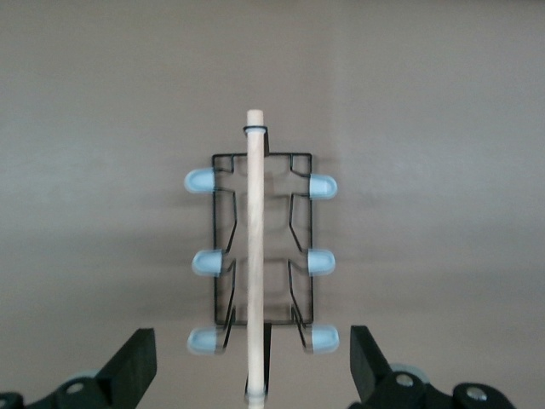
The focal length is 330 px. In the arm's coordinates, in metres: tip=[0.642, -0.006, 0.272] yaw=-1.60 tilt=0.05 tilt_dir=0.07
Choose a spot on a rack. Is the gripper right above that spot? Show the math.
Rack: at (261, 256)
Where the gripper would land: (262, 283)
Offset right in the picture ≈ -0.001 m
Offset up in the picture ≈ 0.021 m
Picture right, in the arm's axes = (cos(yaw), sin(yaw)) = (cos(-1.60), sin(-1.60)) = (-0.029, -1.000)
Picture up, in the arm's axes = (-sin(yaw), cos(yaw)) = (1.000, -0.029)
Move = offset right * picture right + offset up * picture up = -0.001 * (-0.029, -1.000) + 0.021 * (1.000, -0.029) = (0.021, 0.000) m
Target = tip + move = (0.642, -0.006) + (0.021, 0.000) = (0.663, -0.006) m
Length of the move = sqrt(0.021^2 + 0.000^2) = 0.021 m
Lined up (within 0.02 m)? 0.021 >= 0.02, so no
